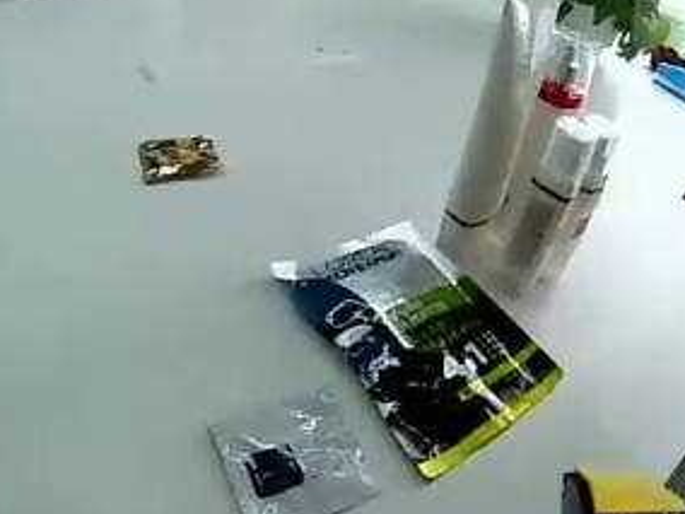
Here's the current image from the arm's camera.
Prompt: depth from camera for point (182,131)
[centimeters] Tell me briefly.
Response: Relative to the camera, point (182,131) sits at a depth of 43.2 centimeters.

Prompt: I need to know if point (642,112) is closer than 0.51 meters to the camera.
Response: no

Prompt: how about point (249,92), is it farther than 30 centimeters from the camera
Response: yes

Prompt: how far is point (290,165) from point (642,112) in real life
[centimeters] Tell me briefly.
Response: Straight-line distance, point (642,112) to point (290,165): 72.3 centimeters.

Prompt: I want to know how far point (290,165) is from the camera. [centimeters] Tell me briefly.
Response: Measured from the camera, point (290,165) is 41.7 centimeters away.

